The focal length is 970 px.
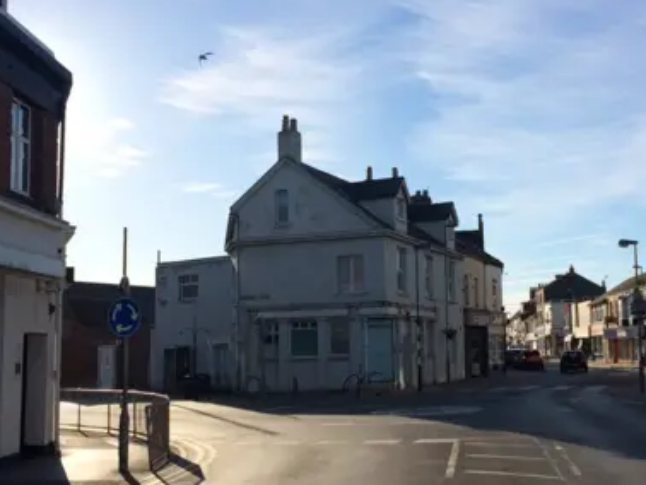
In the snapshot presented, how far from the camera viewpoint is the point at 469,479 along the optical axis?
577 inches

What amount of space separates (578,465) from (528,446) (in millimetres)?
3018

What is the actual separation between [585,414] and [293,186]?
21.5m

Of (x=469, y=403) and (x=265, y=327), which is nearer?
(x=469, y=403)

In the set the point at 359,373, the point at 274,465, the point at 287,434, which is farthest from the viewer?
the point at 359,373

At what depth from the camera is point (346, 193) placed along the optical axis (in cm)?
4626

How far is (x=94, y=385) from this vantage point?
5257 centimetres

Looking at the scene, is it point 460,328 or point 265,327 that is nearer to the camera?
point 265,327

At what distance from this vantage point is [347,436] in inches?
878

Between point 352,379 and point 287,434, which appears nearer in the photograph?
point 287,434

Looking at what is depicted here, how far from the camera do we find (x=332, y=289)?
43.7 m

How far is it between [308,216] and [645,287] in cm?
4296

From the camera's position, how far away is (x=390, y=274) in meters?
43.6

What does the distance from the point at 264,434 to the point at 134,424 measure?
3.10 metres

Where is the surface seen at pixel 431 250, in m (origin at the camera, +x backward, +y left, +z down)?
(-49.94, -5.60, 0.40)

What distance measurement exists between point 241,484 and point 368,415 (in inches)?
552

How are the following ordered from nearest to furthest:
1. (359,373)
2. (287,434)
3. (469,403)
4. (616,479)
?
1. (616,479)
2. (287,434)
3. (469,403)
4. (359,373)

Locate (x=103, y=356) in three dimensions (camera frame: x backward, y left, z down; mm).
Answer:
(-51985, 11578, 6009)

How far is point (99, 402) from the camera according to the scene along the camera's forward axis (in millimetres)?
37003

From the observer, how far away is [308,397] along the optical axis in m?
39.6

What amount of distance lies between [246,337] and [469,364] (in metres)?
17.2

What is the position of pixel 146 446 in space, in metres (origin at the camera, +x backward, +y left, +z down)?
(-20.50, 3.69, 4.27)

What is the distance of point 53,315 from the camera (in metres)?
19.9
